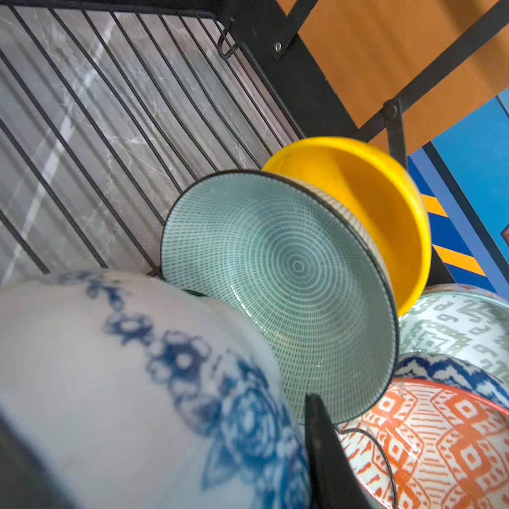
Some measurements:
To line the gripper up with the yellow bowl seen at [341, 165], it needs to move 3.2 centimeters right.
In this camera frame, the fingers aim at the yellow bowl once they move up.
Along the tool axis, the yellow bowl sits beyond the tool tip by 9.3 centimeters.
